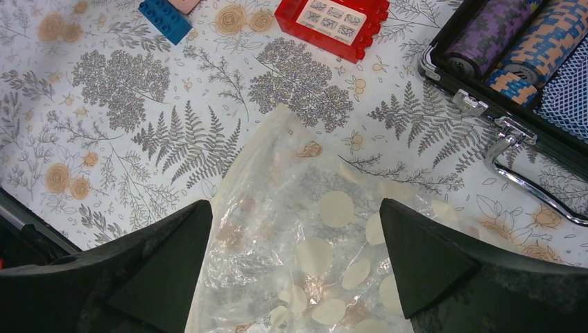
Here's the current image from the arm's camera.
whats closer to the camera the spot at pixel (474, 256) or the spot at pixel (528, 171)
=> The spot at pixel (474, 256)
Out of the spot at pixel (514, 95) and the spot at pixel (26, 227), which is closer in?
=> The spot at pixel (514, 95)
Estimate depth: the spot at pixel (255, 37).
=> About 35.0 cm
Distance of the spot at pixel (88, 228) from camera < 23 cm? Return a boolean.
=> False
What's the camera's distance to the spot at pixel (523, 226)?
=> About 26.7 cm
